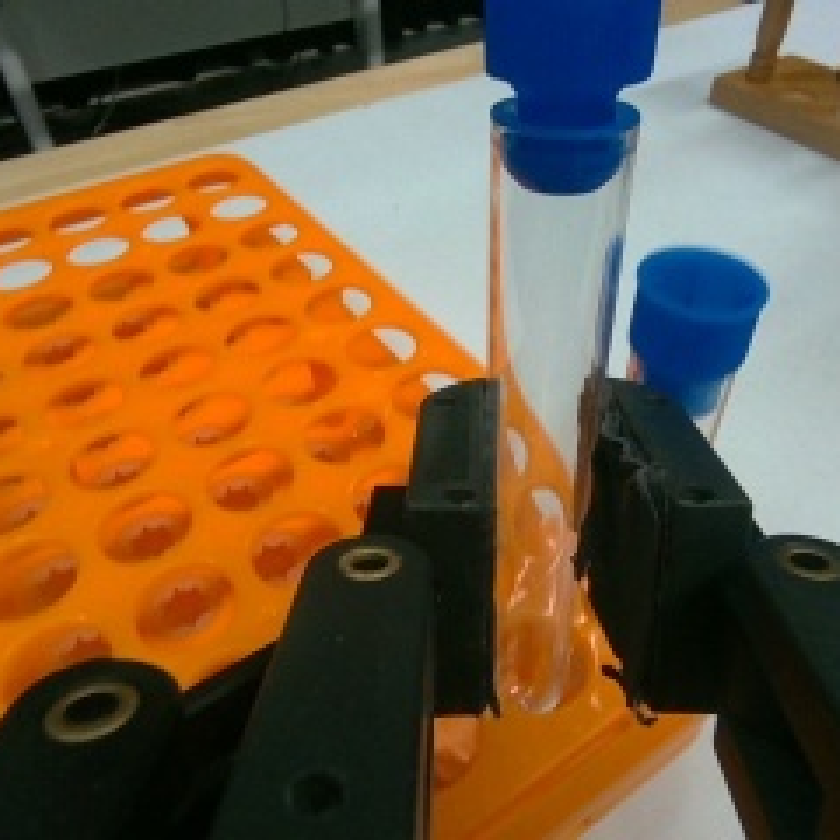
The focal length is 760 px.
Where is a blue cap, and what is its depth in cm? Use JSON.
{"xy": [701, 288], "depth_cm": 9.9}
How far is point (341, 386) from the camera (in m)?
0.18
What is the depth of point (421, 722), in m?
0.05
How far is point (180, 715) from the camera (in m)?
0.06
